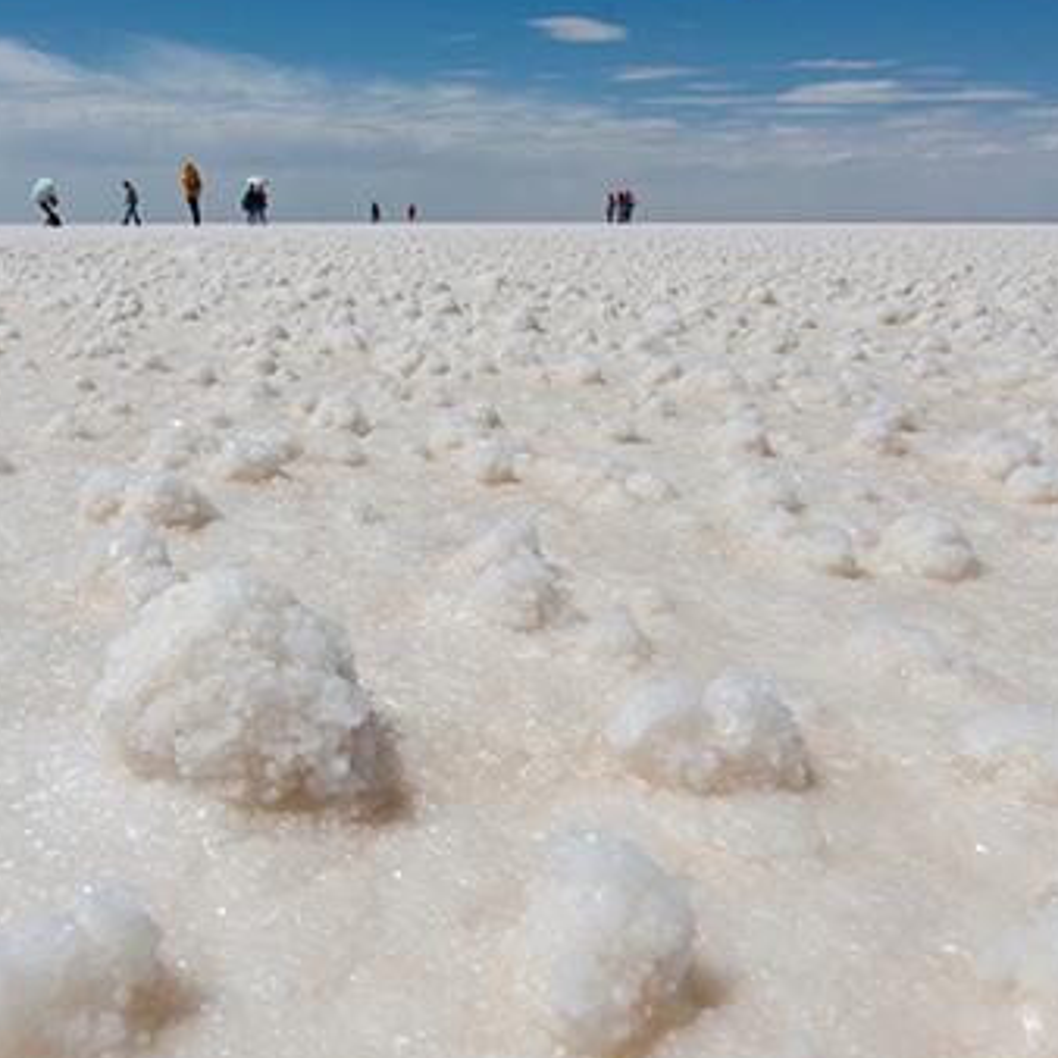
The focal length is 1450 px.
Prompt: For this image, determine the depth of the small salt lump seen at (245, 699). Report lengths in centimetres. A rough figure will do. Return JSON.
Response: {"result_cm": 37}

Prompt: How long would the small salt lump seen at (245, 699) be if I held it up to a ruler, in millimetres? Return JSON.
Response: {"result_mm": 80}

